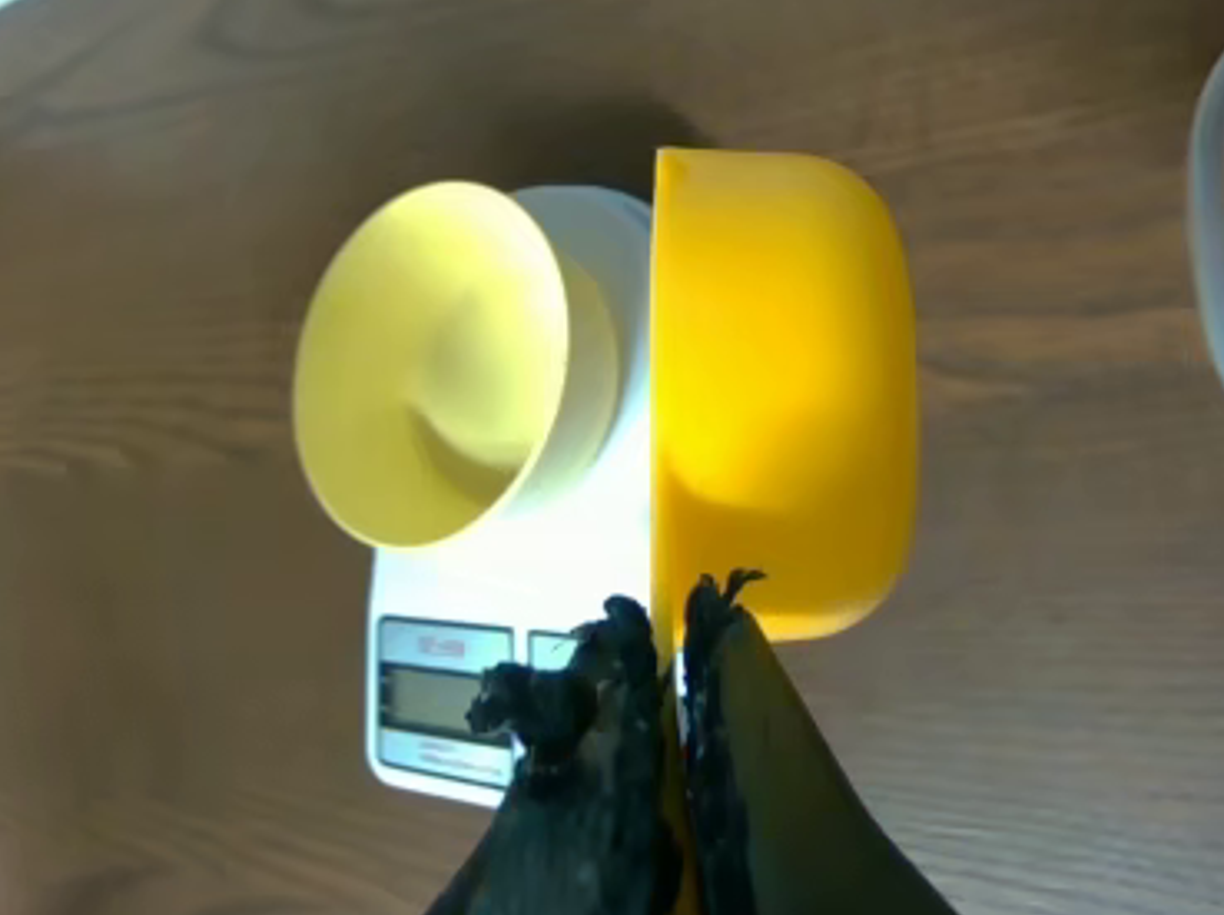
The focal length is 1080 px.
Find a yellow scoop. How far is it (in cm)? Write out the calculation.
Position in the image: (777, 270)
Opposite edges: (784, 157), (784, 638)
Span in pixels = 638 - 157 = 481 px
True span ~ 5.3 cm
Depth = focal length * true span / span in pixels = 1080 * 5.3 / 481 = 11.9 cm
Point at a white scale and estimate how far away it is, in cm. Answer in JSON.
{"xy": [485, 598], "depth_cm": 38.2}
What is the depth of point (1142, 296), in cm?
30.6
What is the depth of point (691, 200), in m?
0.118
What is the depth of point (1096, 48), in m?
0.331
